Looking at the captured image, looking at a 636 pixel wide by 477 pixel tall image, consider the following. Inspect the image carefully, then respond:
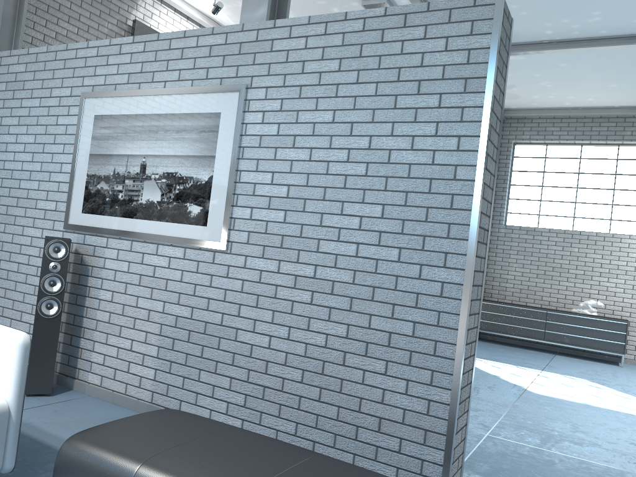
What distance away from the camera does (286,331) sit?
3.08m

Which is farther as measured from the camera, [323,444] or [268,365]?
[268,365]

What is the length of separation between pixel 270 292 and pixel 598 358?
7519mm

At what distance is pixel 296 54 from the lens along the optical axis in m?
3.19

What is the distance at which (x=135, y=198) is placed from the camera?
3.69 metres

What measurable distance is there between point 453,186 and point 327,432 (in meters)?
1.44

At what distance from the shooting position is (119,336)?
3.68 meters

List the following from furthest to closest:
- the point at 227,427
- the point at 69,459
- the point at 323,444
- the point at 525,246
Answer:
the point at 525,246 > the point at 323,444 > the point at 227,427 > the point at 69,459

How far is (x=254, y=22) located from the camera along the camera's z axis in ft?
11.1

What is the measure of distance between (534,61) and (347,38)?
519 centimetres

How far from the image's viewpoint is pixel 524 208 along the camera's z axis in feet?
31.7

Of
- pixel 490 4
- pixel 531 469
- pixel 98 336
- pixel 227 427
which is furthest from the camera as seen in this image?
pixel 98 336

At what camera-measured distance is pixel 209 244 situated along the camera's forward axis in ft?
11.0

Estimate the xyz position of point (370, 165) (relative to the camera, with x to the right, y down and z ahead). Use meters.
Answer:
(0.28, -0.39, 2.91)

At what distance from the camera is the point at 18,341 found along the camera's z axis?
2.36 metres

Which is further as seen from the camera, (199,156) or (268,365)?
(199,156)

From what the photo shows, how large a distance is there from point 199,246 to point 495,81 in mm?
1928

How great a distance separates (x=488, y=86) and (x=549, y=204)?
7.53 meters

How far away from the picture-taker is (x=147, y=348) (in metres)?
3.56

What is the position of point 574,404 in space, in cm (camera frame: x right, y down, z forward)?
(245, 159, 527)

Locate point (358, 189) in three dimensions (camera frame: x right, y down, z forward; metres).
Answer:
(0.21, -0.26, 2.93)

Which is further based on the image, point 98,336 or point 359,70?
point 98,336

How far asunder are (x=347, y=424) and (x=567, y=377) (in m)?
4.90
